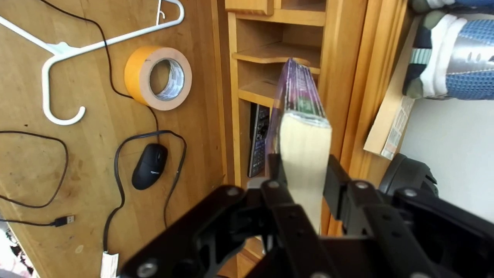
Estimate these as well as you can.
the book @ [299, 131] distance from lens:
15.3 centimetres
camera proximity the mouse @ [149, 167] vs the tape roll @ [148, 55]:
the tape roll
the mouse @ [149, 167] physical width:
5.3 centimetres
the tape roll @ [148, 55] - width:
12.5 centimetres
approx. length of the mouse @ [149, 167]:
10.5 centimetres
